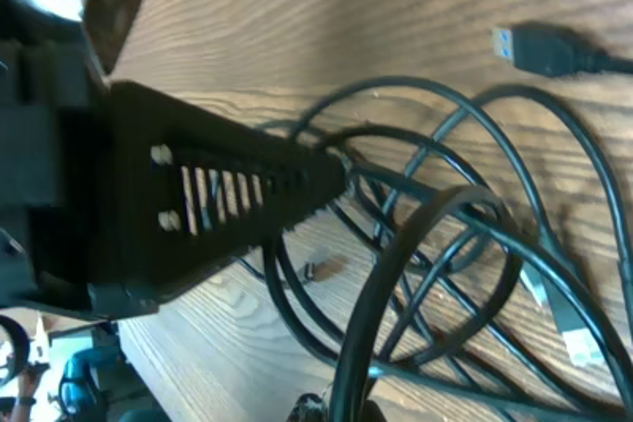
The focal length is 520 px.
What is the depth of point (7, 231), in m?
0.117
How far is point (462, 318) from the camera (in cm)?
23.7
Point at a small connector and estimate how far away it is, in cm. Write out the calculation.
Location: (546, 49)
Opposite edges: (543, 74), (553, 26)
Apparent span = sqrt((553 - 543)^2 + (74 - 26)^2) = 49 px
Physical span: about 1.6 cm
Distance from the camera = focal length * physical span / apparent span = 520 * 1.6 / 49 = 17.0 cm
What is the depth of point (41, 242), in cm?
12.3
